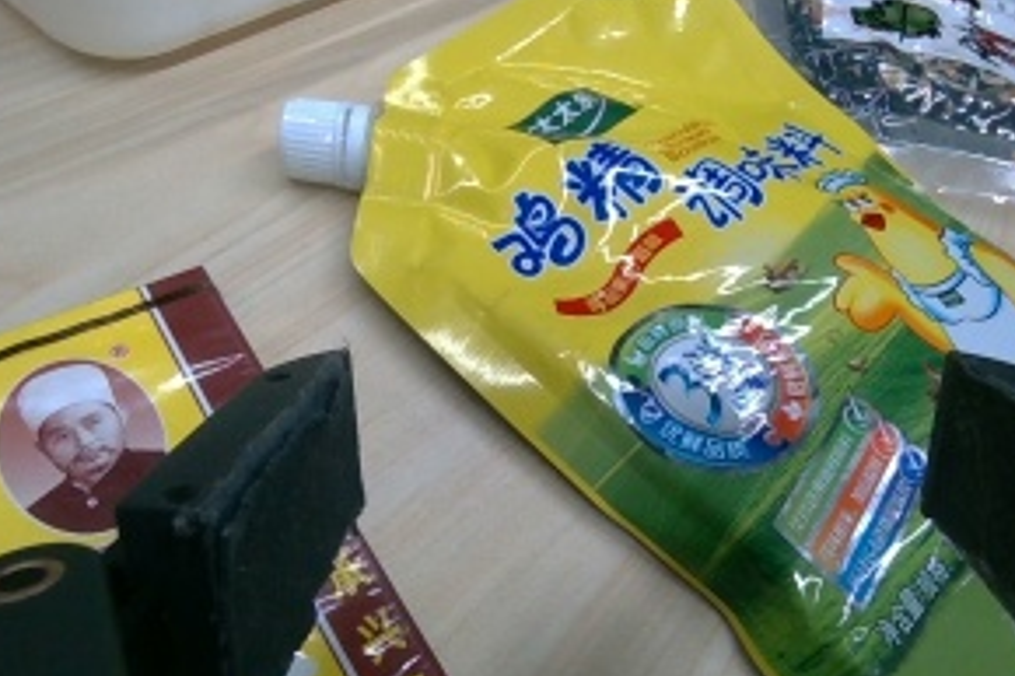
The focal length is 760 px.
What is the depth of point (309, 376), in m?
0.087
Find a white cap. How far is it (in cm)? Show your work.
Location: (323, 127)
Endpoints: (282, 137), (369, 148)
Apparent size = √((369 - 282)² + (148 - 137)²) = 88 px
Actual size ≈ 2.0 cm
Distance from the camera = focal length × actual size / apparent size = 760 × 2.0 / 88 = 17.3 cm
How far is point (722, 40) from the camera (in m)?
0.231
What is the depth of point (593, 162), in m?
0.188
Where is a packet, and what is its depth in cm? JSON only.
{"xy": [652, 243], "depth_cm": 17.6}
